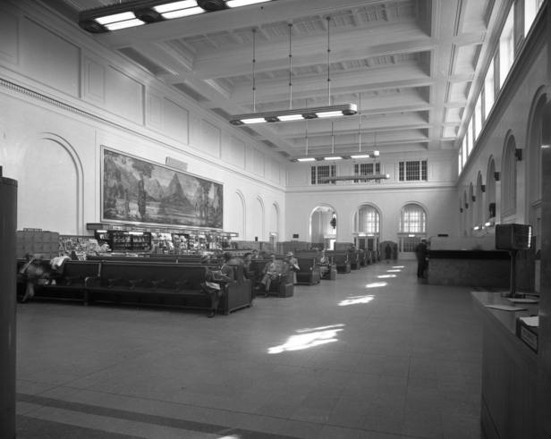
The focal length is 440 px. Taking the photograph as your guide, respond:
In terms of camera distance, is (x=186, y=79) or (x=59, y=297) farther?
(x=186, y=79)

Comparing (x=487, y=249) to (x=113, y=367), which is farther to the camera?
(x=487, y=249)

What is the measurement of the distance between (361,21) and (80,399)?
14.3 meters

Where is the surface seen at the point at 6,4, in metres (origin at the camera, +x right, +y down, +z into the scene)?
(-7.22, -5.76, 11.71)

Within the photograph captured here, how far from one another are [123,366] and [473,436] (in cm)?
353

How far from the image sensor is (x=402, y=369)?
475 centimetres

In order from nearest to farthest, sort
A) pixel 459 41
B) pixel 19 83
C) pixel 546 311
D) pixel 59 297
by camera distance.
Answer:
pixel 546 311
pixel 59 297
pixel 19 83
pixel 459 41

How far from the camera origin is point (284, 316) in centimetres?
805

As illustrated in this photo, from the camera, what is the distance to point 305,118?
47.5 ft

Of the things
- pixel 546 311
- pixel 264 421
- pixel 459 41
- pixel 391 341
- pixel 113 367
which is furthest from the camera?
pixel 459 41

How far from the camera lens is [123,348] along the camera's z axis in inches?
221

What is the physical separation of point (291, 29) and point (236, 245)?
1258cm

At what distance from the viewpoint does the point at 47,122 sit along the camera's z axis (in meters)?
13.3

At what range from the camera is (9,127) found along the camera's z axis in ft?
39.1

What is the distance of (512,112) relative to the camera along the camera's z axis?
1160 cm

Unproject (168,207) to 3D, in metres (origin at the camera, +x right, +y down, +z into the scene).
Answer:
(-4.75, -0.52, 19.38)

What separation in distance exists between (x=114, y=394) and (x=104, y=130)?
13526mm

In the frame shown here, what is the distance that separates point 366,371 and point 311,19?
12689 millimetres

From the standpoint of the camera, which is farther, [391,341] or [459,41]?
[459,41]

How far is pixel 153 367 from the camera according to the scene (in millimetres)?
4793

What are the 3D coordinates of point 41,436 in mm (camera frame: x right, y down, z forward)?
(-1671, 1552, 3115)

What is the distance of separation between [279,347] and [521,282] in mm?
6459

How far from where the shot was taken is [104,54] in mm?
15461
